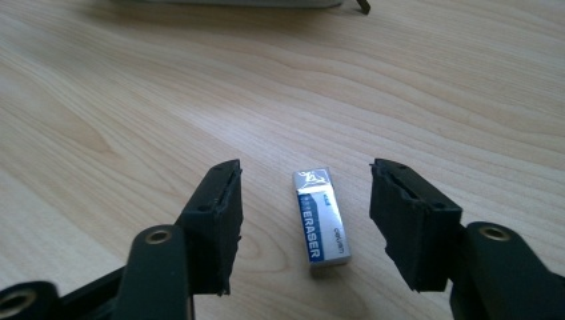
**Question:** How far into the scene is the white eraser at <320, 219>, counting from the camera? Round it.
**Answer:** 12 centimetres

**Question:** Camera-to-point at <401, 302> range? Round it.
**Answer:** 12 centimetres

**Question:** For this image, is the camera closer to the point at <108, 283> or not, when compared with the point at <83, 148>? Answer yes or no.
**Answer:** yes

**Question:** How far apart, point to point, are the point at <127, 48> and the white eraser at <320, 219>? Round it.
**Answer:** 19 centimetres

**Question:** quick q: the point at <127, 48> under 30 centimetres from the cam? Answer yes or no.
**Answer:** yes

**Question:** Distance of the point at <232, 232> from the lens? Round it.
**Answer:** 8 centimetres

